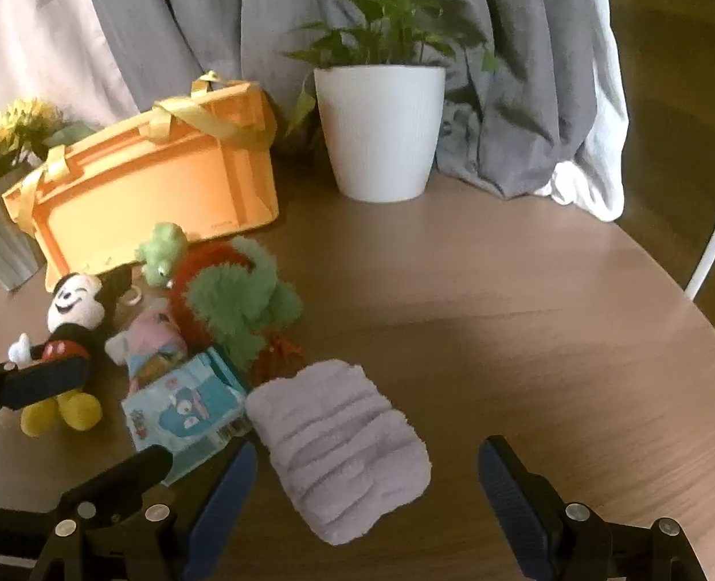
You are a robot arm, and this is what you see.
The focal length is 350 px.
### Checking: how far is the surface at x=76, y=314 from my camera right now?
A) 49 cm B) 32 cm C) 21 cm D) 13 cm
C) 21 cm

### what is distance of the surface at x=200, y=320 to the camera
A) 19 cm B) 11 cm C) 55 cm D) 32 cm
A) 19 cm

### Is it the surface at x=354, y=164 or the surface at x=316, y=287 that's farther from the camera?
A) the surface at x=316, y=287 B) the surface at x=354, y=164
B) the surface at x=354, y=164

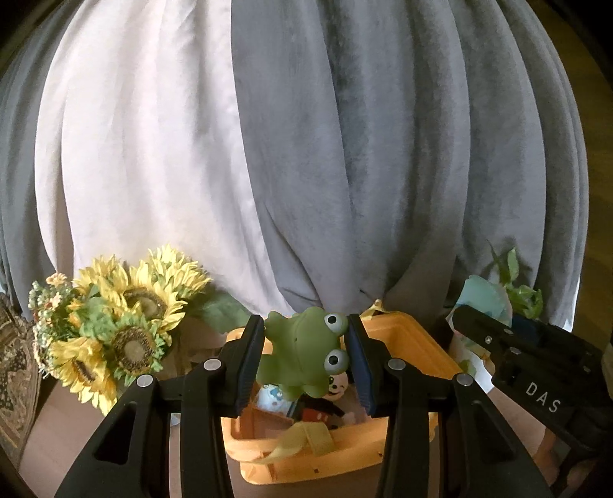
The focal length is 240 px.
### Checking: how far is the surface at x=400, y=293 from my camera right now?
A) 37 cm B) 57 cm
A) 37 cm

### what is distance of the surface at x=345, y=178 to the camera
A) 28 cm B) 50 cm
A) 28 cm

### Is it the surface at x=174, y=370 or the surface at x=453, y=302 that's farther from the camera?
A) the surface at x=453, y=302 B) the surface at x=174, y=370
A) the surface at x=453, y=302

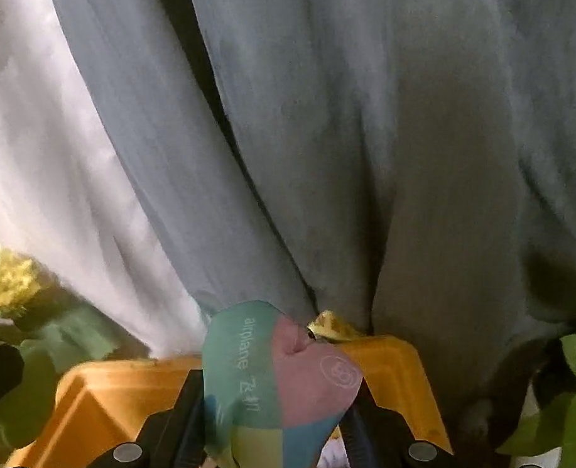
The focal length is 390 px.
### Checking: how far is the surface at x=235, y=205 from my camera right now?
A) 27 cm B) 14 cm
A) 27 cm

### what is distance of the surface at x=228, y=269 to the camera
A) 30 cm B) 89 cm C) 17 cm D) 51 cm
A) 30 cm

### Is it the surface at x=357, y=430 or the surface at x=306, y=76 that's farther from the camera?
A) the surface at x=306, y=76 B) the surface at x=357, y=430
A) the surface at x=306, y=76

